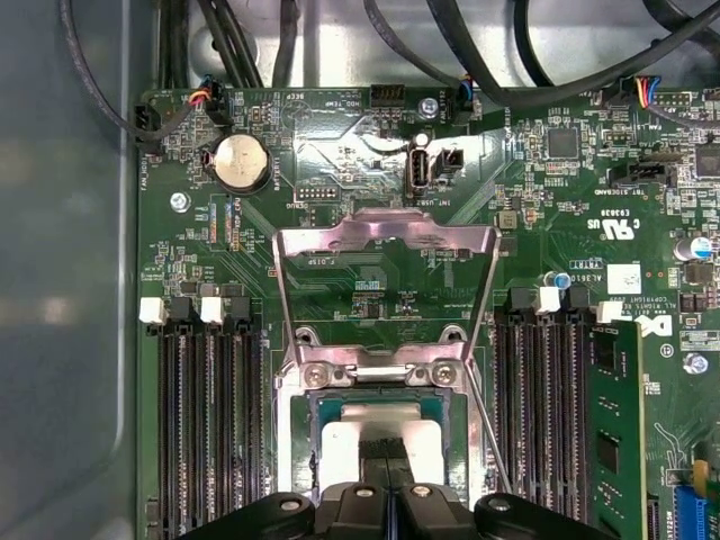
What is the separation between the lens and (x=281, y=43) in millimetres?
186

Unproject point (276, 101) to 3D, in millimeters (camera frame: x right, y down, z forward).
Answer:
(-31, -66, 171)

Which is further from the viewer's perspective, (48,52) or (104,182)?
(104,182)

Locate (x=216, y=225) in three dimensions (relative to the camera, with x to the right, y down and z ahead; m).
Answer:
(-0.053, -0.019, 0.168)

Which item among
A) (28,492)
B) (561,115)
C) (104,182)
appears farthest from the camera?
(561,115)

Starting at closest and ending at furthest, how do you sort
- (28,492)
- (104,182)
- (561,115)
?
(28,492), (104,182), (561,115)

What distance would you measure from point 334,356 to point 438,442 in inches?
1.88

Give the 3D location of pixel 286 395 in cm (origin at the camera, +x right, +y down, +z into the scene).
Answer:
(-2.6, 4.4, 16.4)

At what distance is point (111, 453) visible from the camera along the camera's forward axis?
0.15 meters

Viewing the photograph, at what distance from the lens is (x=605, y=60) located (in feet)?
0.61

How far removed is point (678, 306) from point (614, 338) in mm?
46

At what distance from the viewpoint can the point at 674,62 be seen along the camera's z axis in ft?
0.61

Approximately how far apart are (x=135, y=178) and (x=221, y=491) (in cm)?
12.1

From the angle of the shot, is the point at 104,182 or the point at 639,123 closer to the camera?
the point at 104,182

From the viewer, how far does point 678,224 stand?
171 mm

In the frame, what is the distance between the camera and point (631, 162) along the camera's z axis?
16.1 cm

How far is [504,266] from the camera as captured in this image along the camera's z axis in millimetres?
169

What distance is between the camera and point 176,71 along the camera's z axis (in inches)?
7.26

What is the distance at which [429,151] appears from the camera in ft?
0.56

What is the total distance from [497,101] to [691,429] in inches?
5.63

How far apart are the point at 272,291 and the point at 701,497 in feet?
0.56

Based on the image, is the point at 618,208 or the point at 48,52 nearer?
the point at 48,52

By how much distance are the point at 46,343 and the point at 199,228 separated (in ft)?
0.21
